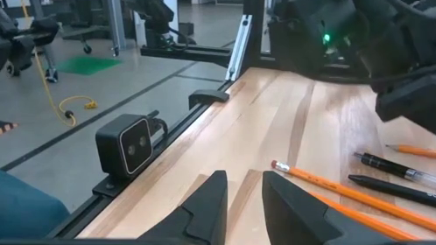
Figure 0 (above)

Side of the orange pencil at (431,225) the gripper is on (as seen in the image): left
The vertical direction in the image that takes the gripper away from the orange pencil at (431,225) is up.
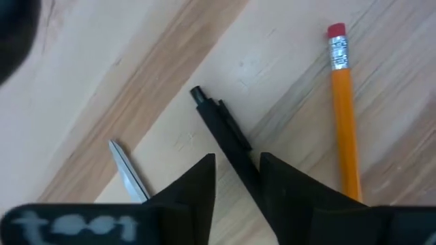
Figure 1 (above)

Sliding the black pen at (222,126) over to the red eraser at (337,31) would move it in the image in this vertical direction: up.
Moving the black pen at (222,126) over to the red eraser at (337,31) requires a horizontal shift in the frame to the right.
